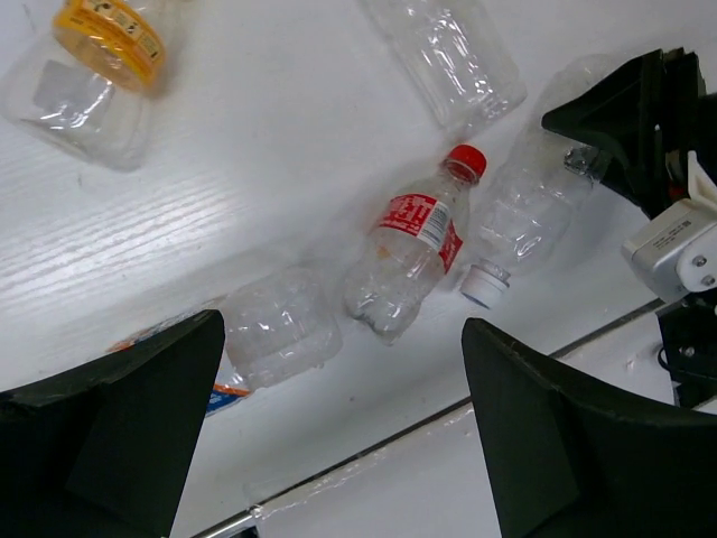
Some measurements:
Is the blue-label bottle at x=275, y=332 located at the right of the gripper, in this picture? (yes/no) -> No.
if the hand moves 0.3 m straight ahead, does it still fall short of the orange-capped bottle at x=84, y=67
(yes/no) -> No.
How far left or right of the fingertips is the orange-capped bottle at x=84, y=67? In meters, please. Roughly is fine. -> 0.17 m to the left.
